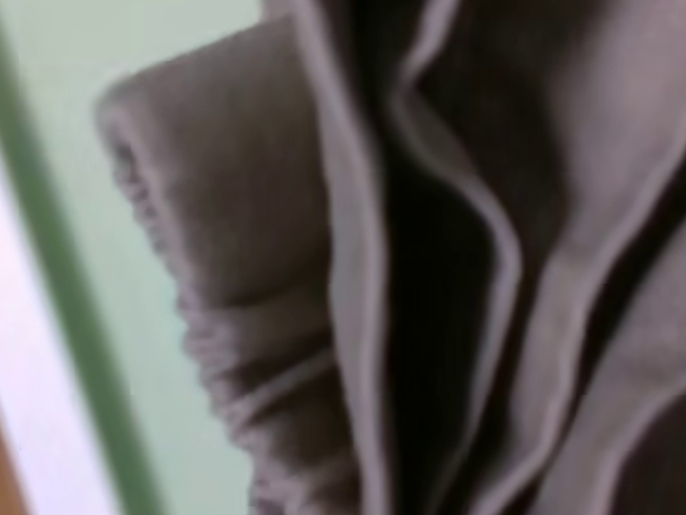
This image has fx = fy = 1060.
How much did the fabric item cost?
The photo can't show what the fabric item cost.
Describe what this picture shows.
A blurry close-up shows grayish-brown fabric with deep folds and a gathered edge, in front of a pale green surface with a darker green stripe and a white area at the left.
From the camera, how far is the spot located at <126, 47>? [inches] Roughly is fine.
10 inches
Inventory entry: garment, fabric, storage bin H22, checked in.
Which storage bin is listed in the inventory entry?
The entry lists storage bin H22.
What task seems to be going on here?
Possibly handling or folding cloth
